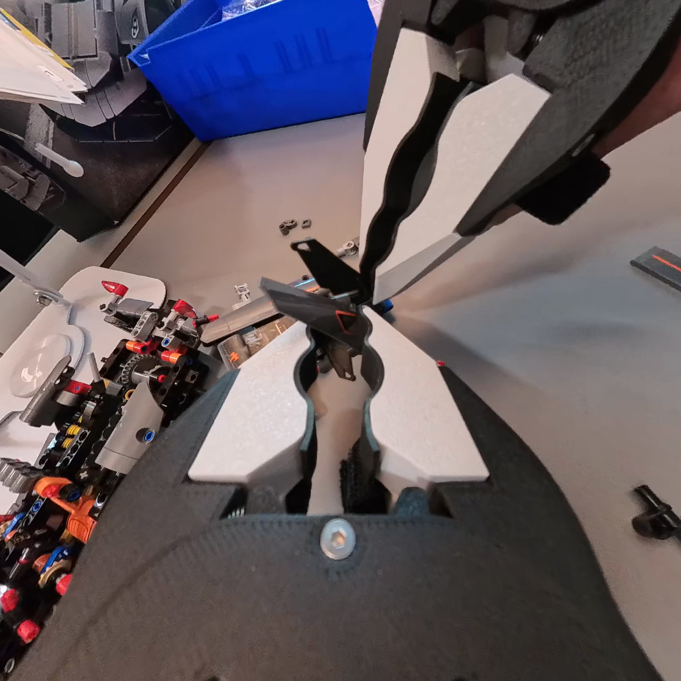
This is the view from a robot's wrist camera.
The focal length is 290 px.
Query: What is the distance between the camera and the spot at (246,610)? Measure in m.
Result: 0.042 m.
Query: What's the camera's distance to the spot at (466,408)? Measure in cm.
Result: 7.9 cm.
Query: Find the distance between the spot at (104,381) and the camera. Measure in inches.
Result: 7.3 in.
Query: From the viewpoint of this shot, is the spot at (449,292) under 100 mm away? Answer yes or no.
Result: No.
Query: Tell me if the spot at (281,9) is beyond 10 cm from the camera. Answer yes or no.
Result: Yes.
